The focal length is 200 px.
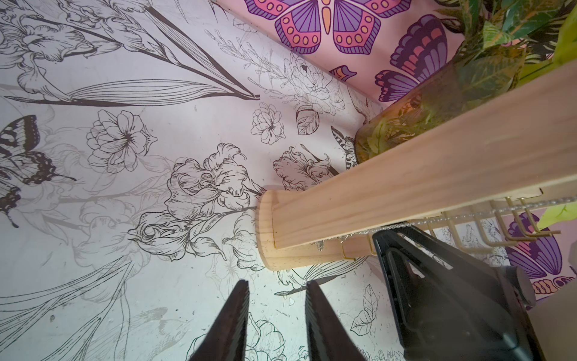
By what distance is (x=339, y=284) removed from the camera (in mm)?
272

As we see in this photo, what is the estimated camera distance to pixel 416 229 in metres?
0.168

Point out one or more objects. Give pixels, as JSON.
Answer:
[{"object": "hooks", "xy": [474, 211]}]

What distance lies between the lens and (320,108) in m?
0.360

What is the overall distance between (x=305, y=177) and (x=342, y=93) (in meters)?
0.210

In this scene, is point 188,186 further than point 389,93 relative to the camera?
No

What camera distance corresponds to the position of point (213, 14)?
1.011 feet

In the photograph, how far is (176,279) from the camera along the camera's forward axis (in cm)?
19.0

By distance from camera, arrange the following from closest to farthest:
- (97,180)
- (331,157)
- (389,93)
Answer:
(97,180), (331,157), (389,93)

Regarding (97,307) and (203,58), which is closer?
(97,307)

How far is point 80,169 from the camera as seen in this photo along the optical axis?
7.09 inches

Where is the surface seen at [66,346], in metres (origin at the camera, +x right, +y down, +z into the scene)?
(-0.155, 0.116, 0.147)

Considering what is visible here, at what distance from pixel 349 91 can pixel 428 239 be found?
33.6cm

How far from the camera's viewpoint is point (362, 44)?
14.62 inches

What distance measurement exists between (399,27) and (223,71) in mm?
307

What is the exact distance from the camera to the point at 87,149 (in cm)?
18.7

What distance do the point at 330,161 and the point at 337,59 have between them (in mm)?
208

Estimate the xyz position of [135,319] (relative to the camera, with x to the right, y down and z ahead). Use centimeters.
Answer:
(-12.0, 11.1, 16.9)
